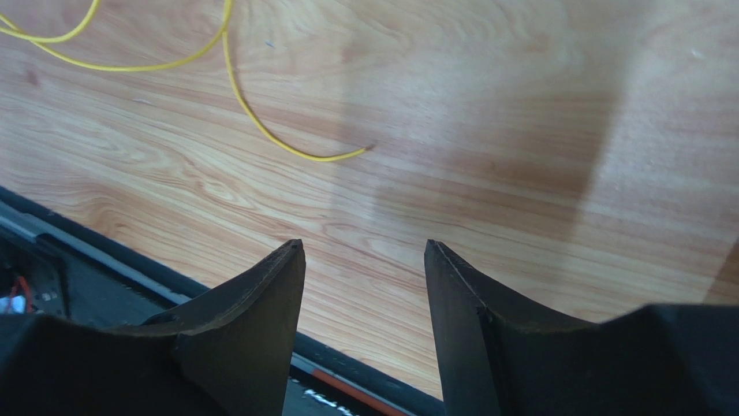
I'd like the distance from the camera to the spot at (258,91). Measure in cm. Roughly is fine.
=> 19
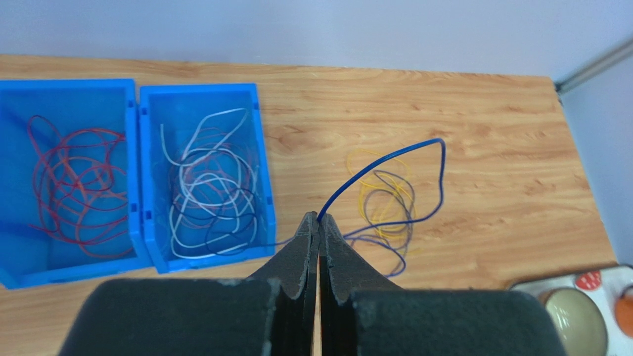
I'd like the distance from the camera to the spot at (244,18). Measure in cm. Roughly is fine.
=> 49
